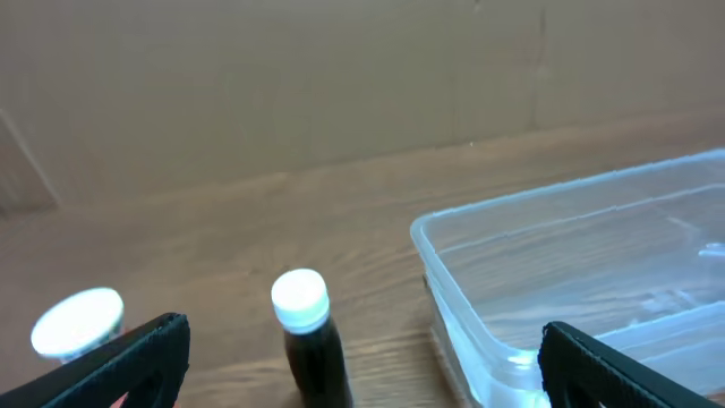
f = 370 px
**Gripper needs to go left or right to reach the container at (593, 253)?**
Right

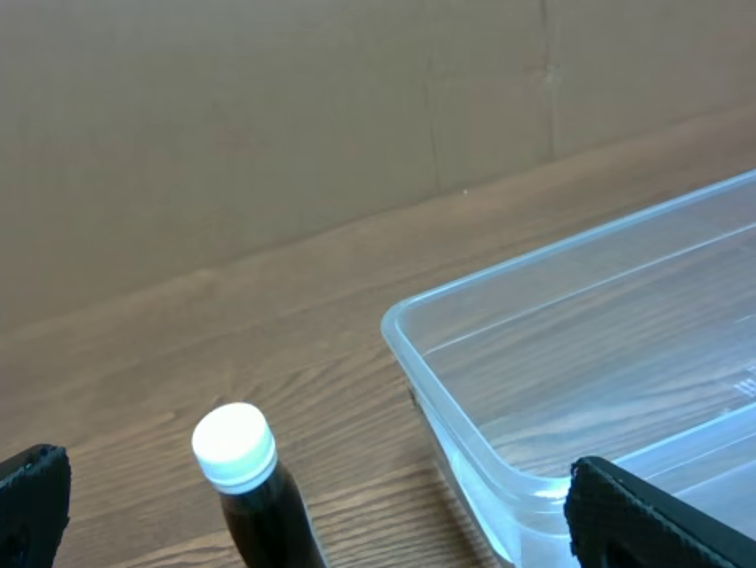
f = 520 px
**Gripper needs to go left or right to reach the container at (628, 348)?**
Right

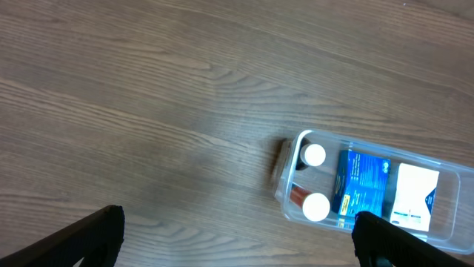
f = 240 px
**Gripper needs to go left or right to reach the blue box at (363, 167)?**
Right

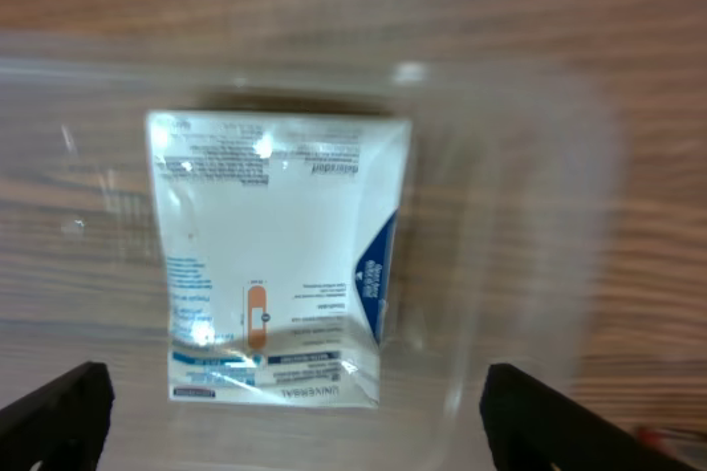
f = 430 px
**Gripper needs to go left or right to reach the container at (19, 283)?**
Left

